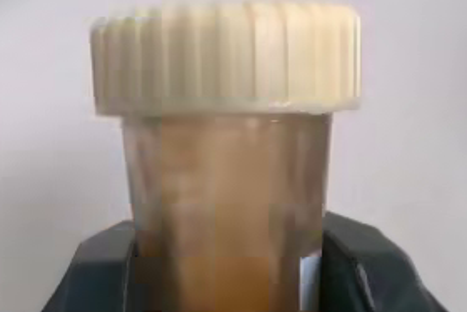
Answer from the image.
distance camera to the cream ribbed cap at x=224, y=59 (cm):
7
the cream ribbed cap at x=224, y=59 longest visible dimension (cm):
3
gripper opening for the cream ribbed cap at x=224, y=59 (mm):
12
